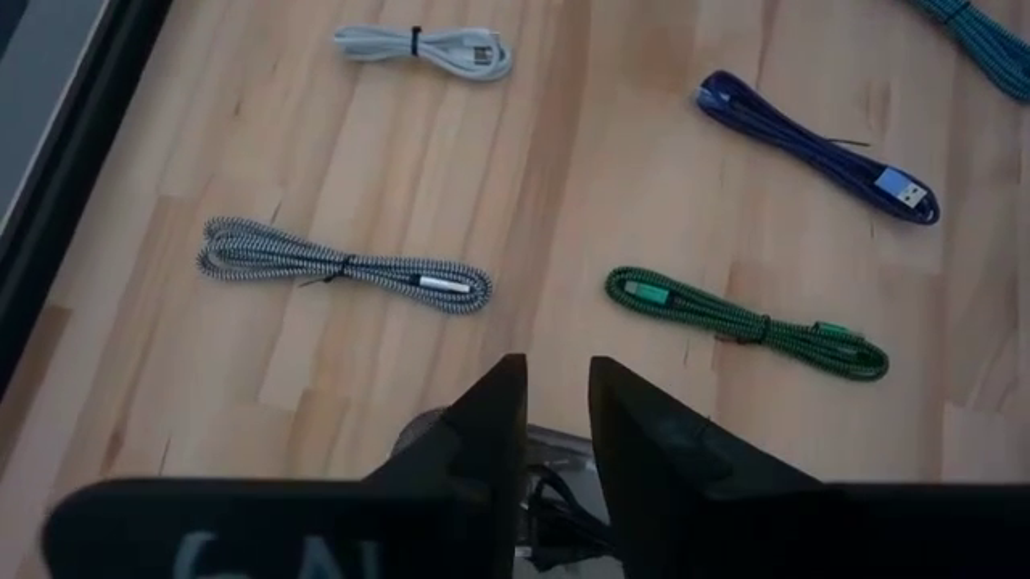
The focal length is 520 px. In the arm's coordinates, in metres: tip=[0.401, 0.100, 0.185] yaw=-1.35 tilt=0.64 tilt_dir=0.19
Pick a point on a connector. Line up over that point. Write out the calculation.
Connector: at (895, 182)
Going straight down, the gripper lands at: (529, 425)
Gap right in the picture ≈ 0.228 m
Gap up in the picture ≈ 0.146 m
Picture right, in the arm's axes = (cos(yaw), sin(yaw)) = (cos(-1.35), sin(-1.35)) = (0.219, -0.976)
Picture up, in the arm's axes = (-sin(yaw), cos(yaw)) = (0.976, 0.219)
Move = gap right × picture right + gap up × picture up = 0.228 × (0.219, -0.976) + 0.146 × (0.976, 0.219) = (0.192, -0.191) m
Goal = tip + move = (0.401, 0.100) + (0.192, -0.191) = (0.593, -0.091) m
Distance to move = √(0.192² + (-0.191)²) = 0.271 m
Already lined up (within 0.02 m)? 0.271 ≥ 0.02, so no
